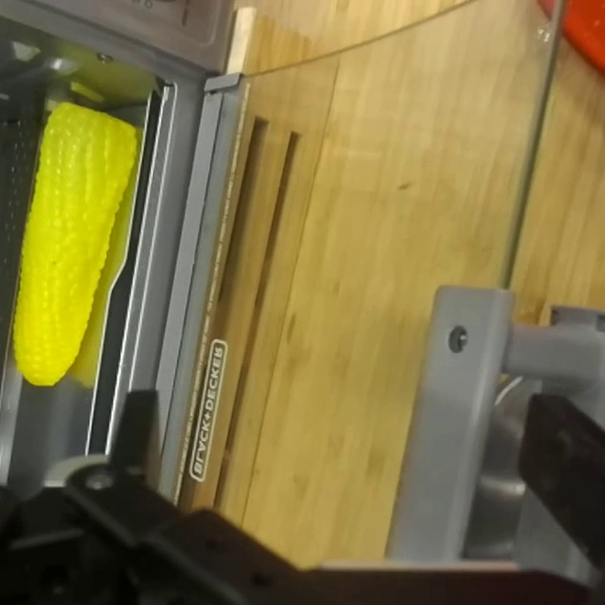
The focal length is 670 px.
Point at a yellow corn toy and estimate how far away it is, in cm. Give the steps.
Pixel: (74, 243)
Endpoints: (46, 385), (97, 111)
Size in pixels = √((97 − 46)² + (385 − 111)²) = 279 px
Actual size ≈ 15.7 cm
Depth = focal length × actual size / size in pixels = 670 × 15.7 / 279 = 37.7 cm
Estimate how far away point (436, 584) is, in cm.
9.3
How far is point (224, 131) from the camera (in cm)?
32.5
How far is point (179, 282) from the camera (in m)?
0.33
